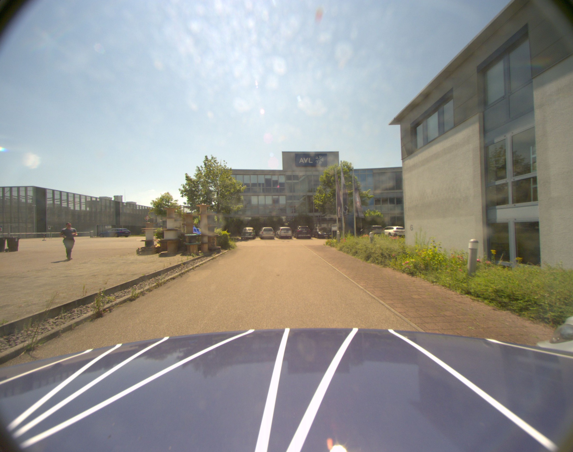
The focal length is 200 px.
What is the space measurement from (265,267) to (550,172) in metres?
9.88

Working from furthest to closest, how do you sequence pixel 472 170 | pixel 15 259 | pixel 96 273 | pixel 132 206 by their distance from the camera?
pixel 132 206 > pixel 15 259 > pixel 472 170 > pixel 96 273

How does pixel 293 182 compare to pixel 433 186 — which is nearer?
pixel 433 186

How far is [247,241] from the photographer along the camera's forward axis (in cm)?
2229

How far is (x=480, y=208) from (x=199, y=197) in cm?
2650

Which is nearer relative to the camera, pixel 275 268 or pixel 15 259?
pixel 275 268

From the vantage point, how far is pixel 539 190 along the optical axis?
6.50 m

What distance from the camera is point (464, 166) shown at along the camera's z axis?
9220mm

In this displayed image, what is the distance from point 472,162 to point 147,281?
1338 centimetres

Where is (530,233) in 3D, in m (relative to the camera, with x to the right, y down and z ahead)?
(9.78, 0.21, 8.09)

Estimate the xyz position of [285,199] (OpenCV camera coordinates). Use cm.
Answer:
(-38, -497, 3524)

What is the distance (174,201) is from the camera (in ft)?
102

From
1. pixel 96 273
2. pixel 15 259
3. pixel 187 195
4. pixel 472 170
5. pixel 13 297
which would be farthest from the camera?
pixel 187 195

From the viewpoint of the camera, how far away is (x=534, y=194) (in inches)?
275

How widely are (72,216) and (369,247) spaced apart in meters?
57.0

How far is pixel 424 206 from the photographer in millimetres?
12076

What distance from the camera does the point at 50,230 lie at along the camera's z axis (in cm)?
3688

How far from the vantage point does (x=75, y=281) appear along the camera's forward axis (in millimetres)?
6183

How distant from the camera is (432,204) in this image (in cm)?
1143

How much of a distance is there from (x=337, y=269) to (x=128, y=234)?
3740cm

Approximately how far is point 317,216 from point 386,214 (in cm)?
1208

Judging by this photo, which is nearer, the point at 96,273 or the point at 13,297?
the point at 13,297

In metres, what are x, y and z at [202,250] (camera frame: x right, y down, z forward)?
(-5.00, 1.29, 11.80)
